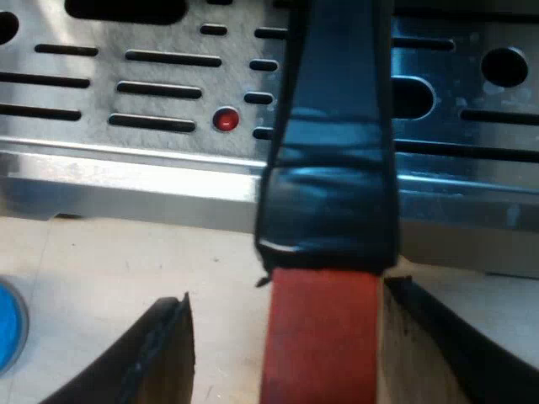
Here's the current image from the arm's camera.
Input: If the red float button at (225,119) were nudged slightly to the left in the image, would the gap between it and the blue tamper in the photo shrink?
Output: Yes
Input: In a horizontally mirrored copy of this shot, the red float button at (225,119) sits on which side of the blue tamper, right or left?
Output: Left
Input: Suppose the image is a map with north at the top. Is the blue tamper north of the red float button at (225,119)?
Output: No
